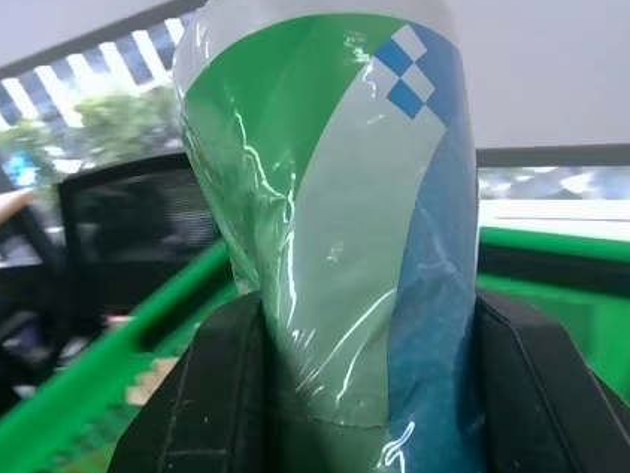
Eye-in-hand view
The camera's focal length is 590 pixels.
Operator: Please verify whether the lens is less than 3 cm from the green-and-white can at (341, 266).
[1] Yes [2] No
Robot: 2
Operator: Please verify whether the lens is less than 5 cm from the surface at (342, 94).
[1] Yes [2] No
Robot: 2
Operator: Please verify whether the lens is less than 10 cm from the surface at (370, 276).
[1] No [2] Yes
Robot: 2
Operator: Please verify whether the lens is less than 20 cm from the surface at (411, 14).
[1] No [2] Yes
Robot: 2
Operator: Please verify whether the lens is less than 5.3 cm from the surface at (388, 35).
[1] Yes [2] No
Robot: 2
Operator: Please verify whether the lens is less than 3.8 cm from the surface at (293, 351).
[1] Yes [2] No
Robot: 2
